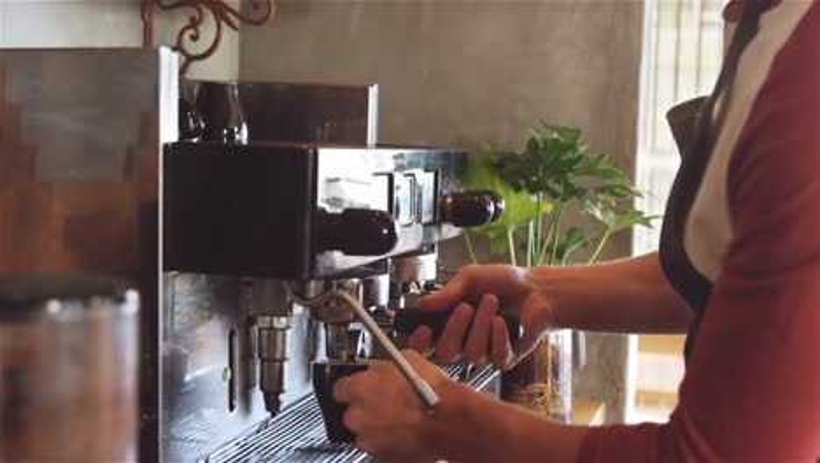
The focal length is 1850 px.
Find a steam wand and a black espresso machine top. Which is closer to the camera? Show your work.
Steam wand: pixel (381, 341), depth ≈ 140.9 cm
Black espresso machine top: pixel (311, 206), depth ≈ 161.1 cm
Depths: 140.9 < 161.1
Answer: steam wand
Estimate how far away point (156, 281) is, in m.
1.61
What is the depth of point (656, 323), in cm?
179.0
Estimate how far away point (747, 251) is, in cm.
138.1
